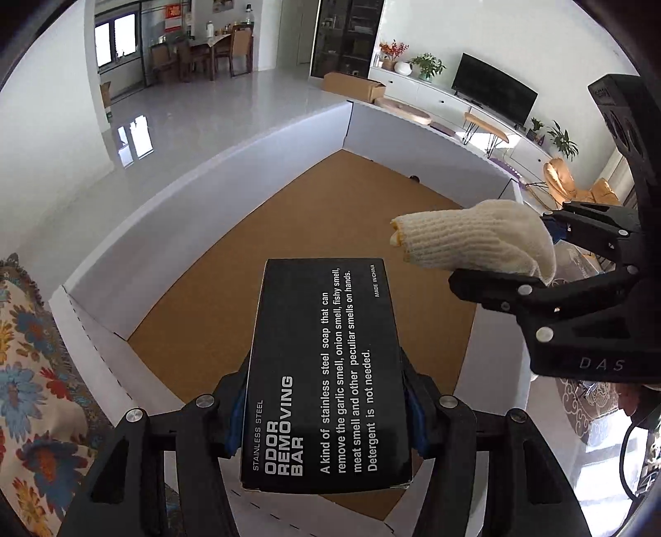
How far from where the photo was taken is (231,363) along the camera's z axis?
0.222 metres

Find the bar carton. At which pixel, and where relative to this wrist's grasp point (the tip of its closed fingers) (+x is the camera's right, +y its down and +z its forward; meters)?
[326, 372], offset (0.000, -0.001, -0.035)

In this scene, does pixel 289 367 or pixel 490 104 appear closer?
pixel 289 367

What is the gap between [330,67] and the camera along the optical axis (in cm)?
251.7

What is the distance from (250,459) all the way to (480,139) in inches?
125.25

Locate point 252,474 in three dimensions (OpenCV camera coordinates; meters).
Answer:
(-0.025, 0.064, 0.067)

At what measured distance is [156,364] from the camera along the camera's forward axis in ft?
0.678

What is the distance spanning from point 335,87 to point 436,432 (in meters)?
3.339

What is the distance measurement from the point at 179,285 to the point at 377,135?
0.426m

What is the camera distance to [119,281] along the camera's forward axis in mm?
189

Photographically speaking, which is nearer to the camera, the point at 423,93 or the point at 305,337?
the point at 305,337

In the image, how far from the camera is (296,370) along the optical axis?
96 mm

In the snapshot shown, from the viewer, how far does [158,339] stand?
222 mm

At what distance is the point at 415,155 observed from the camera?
413 millimetres

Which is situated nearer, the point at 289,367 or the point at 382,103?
the point at 289,367

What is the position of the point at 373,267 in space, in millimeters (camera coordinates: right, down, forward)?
(24, -10, 129)

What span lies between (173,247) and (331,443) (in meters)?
0.258

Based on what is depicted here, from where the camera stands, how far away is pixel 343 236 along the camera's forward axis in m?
0.329
